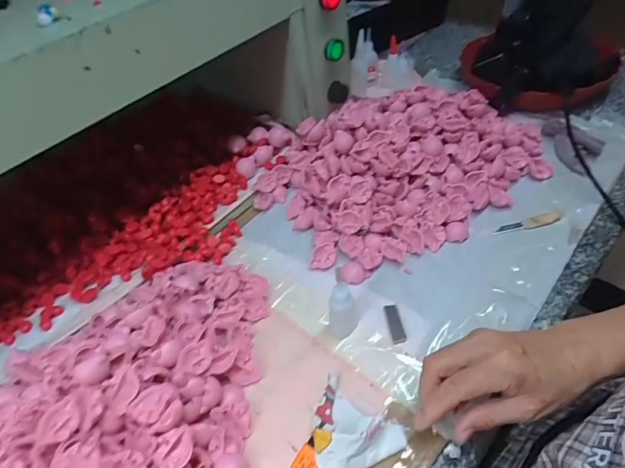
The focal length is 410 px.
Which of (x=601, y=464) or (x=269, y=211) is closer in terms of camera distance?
(x=601, y=464)

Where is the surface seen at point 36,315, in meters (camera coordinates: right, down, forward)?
(-0.326, 0.096, 0.479)

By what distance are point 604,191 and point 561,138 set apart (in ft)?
0.333

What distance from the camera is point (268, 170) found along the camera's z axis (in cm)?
60.6

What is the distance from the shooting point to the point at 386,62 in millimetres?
818

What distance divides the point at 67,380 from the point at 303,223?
30.7 cm

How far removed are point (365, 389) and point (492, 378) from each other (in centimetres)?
12.7

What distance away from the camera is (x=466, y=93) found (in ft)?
2.143

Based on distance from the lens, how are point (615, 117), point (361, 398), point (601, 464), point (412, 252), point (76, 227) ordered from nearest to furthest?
point (601, 464)
point (361, 398)
point (412, 252)
point (76, 227)
point (615, 117)

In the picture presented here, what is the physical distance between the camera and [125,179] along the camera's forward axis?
1.900 feet

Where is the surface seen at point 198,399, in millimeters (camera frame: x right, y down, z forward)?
(-102, 148, 362)

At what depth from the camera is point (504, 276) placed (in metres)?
0.457

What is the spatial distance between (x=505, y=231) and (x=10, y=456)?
1.742ft

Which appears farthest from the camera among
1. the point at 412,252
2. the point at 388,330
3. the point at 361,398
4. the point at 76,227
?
the point at 76,227

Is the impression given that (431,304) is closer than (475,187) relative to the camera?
Yes

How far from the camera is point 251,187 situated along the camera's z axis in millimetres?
585

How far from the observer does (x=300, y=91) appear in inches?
26.18

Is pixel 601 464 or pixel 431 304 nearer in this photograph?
pixel 601 464

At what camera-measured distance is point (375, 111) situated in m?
0.585

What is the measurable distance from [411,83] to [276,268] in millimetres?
605

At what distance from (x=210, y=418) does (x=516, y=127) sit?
0.567 m

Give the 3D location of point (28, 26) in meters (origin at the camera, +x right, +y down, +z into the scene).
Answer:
(-0.249, -0.182, 0.356)

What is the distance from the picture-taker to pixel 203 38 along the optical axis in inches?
28.10
